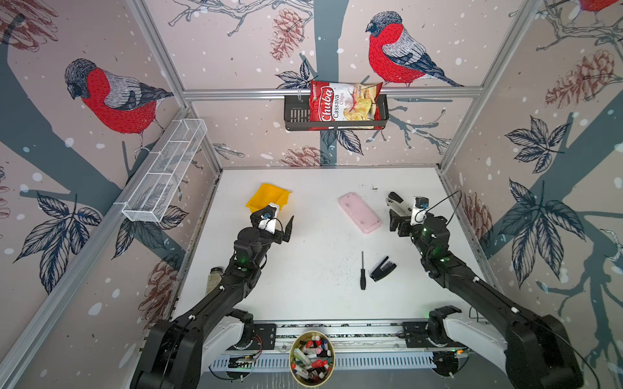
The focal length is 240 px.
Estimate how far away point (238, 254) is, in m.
0.63
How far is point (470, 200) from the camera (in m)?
1.06
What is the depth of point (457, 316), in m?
0.63
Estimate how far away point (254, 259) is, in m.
0.64
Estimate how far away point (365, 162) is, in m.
1.26
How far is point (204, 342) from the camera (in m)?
0.45
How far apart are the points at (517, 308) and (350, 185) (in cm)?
76.6
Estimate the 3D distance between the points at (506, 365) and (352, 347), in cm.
42.1
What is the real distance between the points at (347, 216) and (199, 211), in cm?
70.1
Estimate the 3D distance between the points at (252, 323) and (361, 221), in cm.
54.3
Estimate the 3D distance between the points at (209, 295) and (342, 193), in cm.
71.3
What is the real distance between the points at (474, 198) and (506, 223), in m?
0.19
